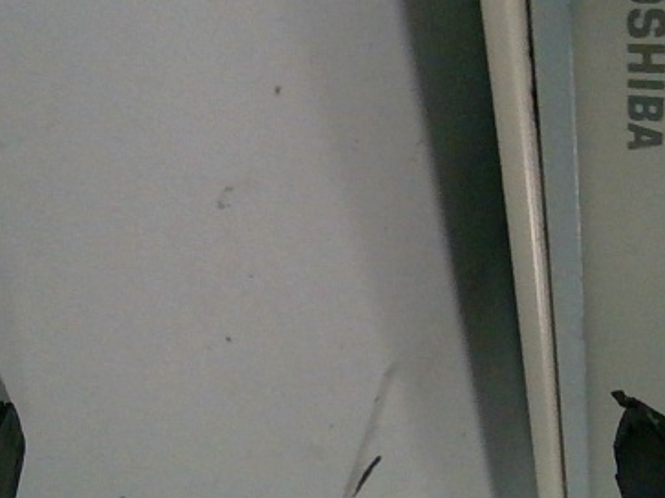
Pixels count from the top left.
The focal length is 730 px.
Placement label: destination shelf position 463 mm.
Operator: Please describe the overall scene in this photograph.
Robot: A plain, pale grey surface with a few small dark specks and marks fills most of the view. On the right, beyond a band of shadow, is the light-coloured edge of an object bearing dark, partly cut-off brand lettering. Dark, rough-edged shapes, probably the gripper's fingertips, appear at the lower left and lower right.
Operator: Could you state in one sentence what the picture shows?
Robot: The picture shows a marked, pale grey surface beside a light-coloured object with printed lettering, with dark tips intruding at the lower edges.
Operator: Along the line the hand is pointing, how far ahead of the fingertips does the TOSHIBA lettering located at (642,41) lie?
Robot: The forward distance from the fingertips along the approach axis to the TOSHIBA lettering located at (642,41) is 1.8 inches.
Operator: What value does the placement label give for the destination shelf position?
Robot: The label gives a value of 463 mm.
Operator: From the wrist cam's point of view, where is the TOSHIBA lettering located at (642,41) relative to the gripper's aim, horizontally and vertically?
Robot: To center the TOSHIBA lettering located at (642,41) on the tool axis, the gripper moves 2.3 inches to the right and 1.6 inches up.
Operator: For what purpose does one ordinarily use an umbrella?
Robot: One ordinarily uses an umbrella to stay dry in the rain.
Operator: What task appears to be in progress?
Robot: No particular task is evident, as nothing is visibly being held or moved.
